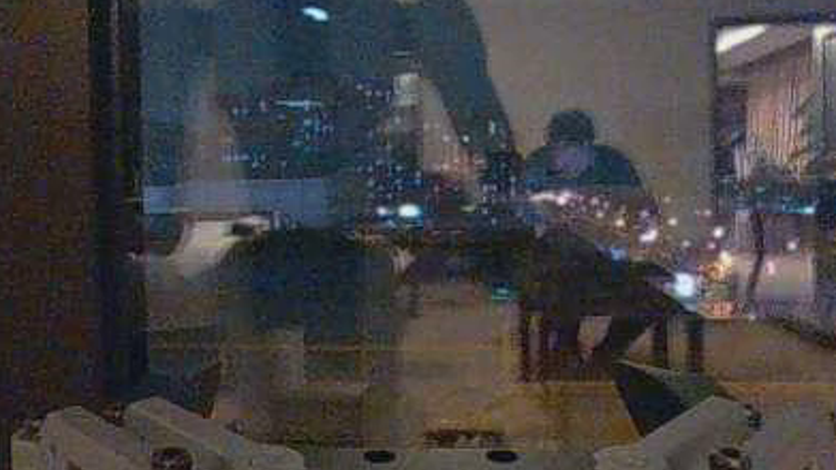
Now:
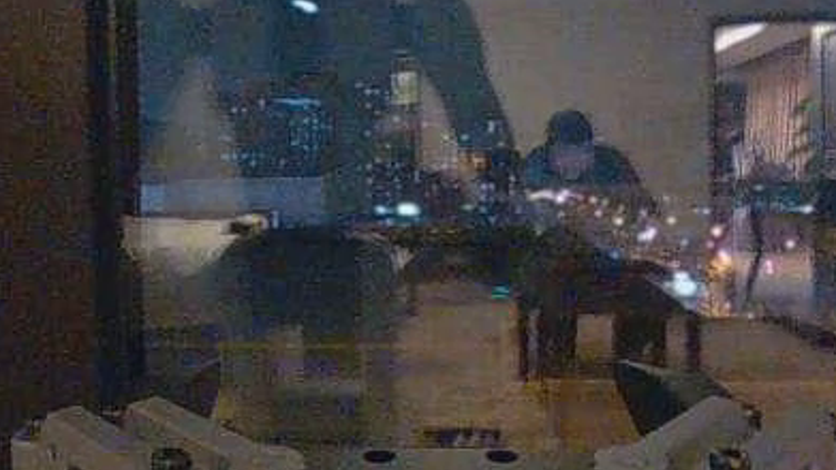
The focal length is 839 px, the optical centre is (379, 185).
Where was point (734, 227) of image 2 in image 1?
[735, 229]
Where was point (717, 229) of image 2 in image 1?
[718, 231]
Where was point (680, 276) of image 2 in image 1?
[682, 278]
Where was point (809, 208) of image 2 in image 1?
[810, 209]
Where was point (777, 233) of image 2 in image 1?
[778, 235]
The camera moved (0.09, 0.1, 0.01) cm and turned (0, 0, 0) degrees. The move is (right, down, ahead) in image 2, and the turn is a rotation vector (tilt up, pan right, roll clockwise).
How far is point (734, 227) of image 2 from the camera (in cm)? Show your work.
In image 1: (735, 229)
Lens distortion: small
Without the rotation = (735, 229) rotated by (0, 0, 0) degrees = (735, 229)
Disparity in y = 229 - 227 = 2 px, too small to triangulate
Depth ~ 46.1 cm
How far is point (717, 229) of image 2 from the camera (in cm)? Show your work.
In image 1: (718, 231)
Lens distortion: small
Without the rotation = (718, 231) rotated by (0, 0, 0) degrees = (718, 231)
Disparity in y = 231 - 229 = 2 px, too small to triangulate
Depth ~ 46.1 cm
